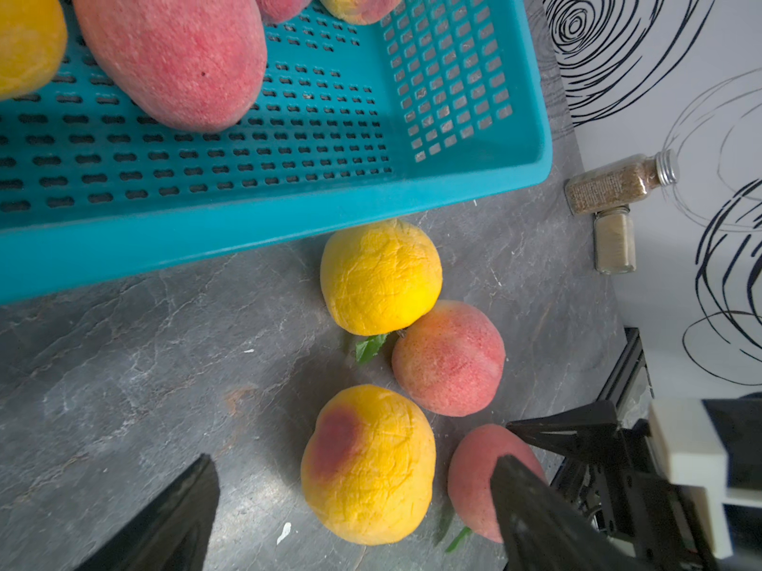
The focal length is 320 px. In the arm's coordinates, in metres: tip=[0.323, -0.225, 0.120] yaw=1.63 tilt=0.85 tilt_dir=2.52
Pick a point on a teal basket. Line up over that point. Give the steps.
Teal basket: pixel (53, 193)
Going straight down, the gripper lands at: (240, 407)
Gap right in the image ~ -0.091 m
Gap up in the image ~ 0.099 m
Image right, in the arm's axes = (cos(yaw), sin(yaw)) = (cos(1.63), sin(1.63)) = (-0.059, 0.998)
Image up, in the arm's axes = (-sin(yaw), cos(yaw)) = (-0.998, -0.059)
Move = gap right * image right + gap up * image up = -0.091 * (-0.059, 0.998) + 0.099 * (-0.998, -0.059) = (-0.093, -0.097) m
Target = tip + move = (0.323, -0.225) + (-0.093, -0.097) = (0.230, -0.322) m
Distance to move = sqrt((-0.093)**2 + (-0.097)**2) = 0.134 m
Lined up to begin with (within 0.02 m)? 0.134 >= 0.02, so no
